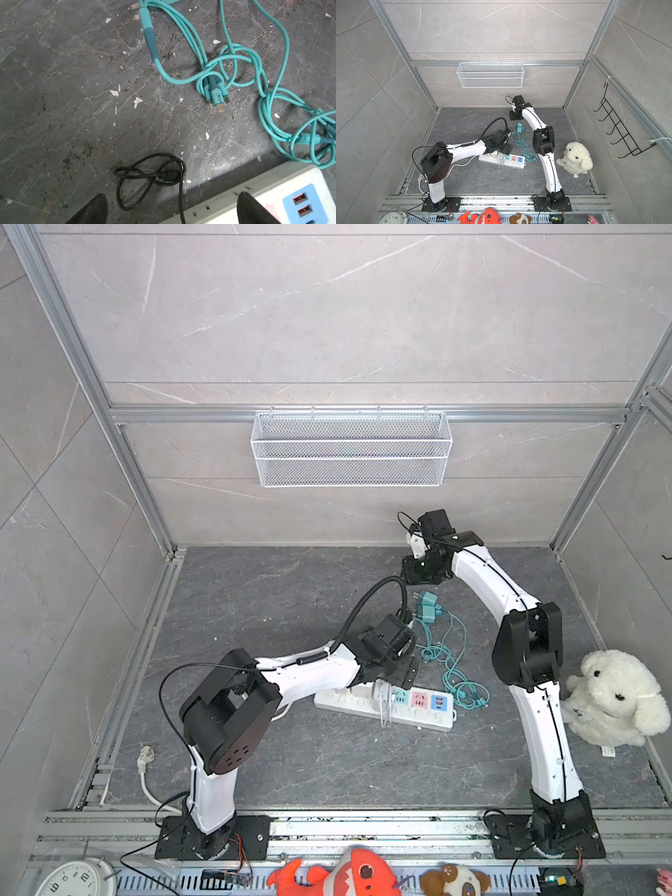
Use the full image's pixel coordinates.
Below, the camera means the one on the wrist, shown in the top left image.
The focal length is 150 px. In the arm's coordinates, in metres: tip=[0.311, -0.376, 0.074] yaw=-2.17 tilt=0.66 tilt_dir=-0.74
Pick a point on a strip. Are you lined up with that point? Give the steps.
Strip: at (211, 212)
Going straight down, the gripper lands at: (166, 184)
Offset right in the picture ~ 0.038 m
Offset up in the picture ~ -0.019 m
Picture right, in the arm's axes = (cos(yaw), sin(yaw)) = (cos(-2.17), sin(-2.17)) = (-0.564, -0.826)
Picture up, in the arm's axes = (-sin(yaw), cos(yaw)) = (0.826, -0.564)
Move = offset right * picture right + offset up * picture up = 0.038 * (-0.564, -0.826) + (-0.019) * (0.826, -0.564) = (-0.037, -0.021) m
New position = tip + move = (0.311, -0.376) + (-0.037, -0.021) = (0.274, -0.397) m
Length of the move = sqrt((-0.037)**2 + (-0.021)**2) = 0.043 m
Lined up (within 0.02 m)? 0.043 >= 0.02, so no
